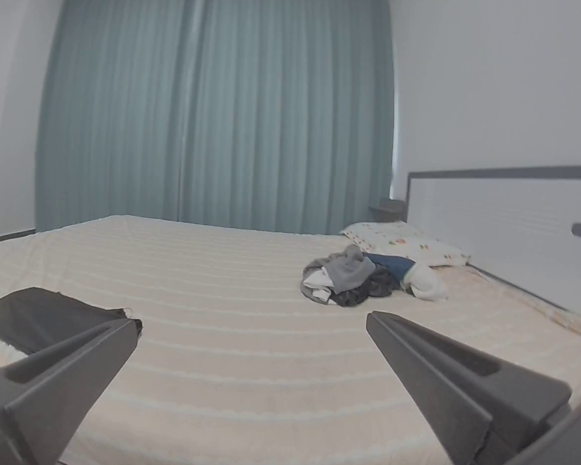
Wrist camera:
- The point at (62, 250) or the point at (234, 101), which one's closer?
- The point at (62, 250).
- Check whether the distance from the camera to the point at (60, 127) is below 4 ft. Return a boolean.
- False
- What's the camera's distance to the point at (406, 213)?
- 5.6 ft.
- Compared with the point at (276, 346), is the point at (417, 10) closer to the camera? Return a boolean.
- False
